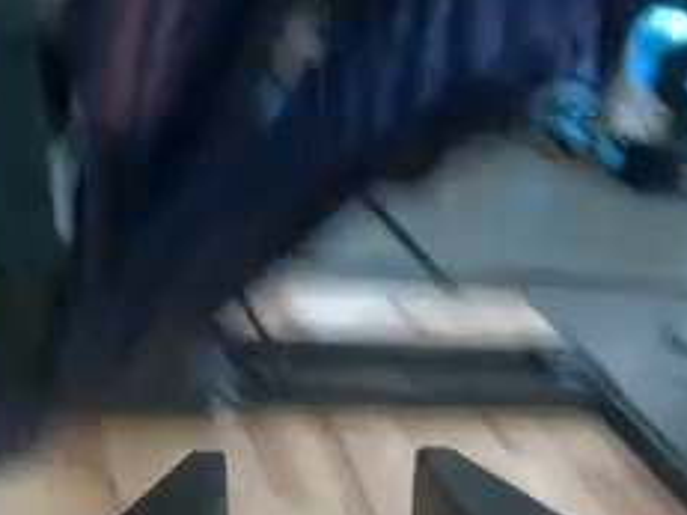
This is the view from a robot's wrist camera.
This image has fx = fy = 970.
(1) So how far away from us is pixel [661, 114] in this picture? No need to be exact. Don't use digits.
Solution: Four hundred ninety-five centimetres.
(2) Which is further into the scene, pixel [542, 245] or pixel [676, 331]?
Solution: Pixel [542, 245].
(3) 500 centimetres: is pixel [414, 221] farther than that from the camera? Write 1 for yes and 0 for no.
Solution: 0
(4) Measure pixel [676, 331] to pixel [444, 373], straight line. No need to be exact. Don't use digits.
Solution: Two hundred seventy-six centimetres.
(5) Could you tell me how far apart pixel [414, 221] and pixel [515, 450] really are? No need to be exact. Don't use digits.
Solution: Three hundred eight centimetres.
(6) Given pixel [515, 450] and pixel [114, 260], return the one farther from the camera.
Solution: Pixel [515, 450].
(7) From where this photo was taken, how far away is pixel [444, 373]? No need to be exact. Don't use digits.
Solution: Seventy-four centimetres.
